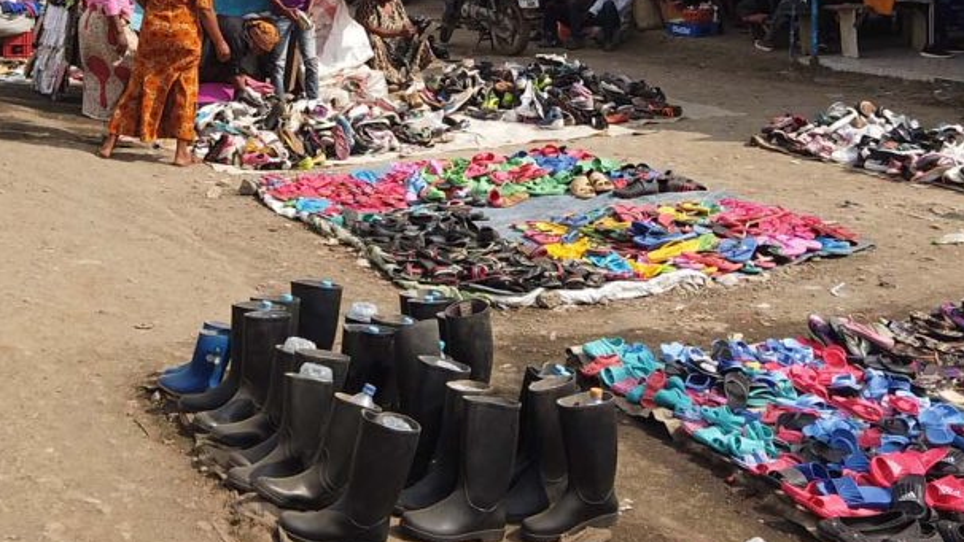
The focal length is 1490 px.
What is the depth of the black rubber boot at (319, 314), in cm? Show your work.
Edges: (318, 279), (318, 349)
Physical size ≈ 28.3 cm
Size in pixels = 349 - 279 = 70 px
Depth = focal length × physical size / size in pixels = 1490 × 28.3 / 70 = 602.4 cm
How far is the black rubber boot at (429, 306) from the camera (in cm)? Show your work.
Edges: (399, 306), (459, 299)
Physical size ≈ 23.8 cm
Size in pixels = √((459 - 399)² + (306 - 299)²) = 60 px
Depth = focal length × physical size / size in pixels = 1490 × 23.8 / 60 = 591.0 cm
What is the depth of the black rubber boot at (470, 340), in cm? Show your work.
Edges: (470, 298), (474, 380)
Physical size ≈ 31.9 cm
Size in pixels = √((474 - 470)² + (380 - 298)²) = 82 px
Depth = focal length × physical size / size in pixels = 1490 × 31.9 / 82 = 579.6 cm
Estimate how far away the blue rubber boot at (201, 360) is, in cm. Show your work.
Edges: (227, 326), (167, 395)
Physical size ≈ 36.4 cm
Size in pixels = √((227 - 167)² + (395 - 326)²) = 91 px
Depth = focal length × physical size / size in pixels = 1490 × 36.4 / 91 = 596.0 cm
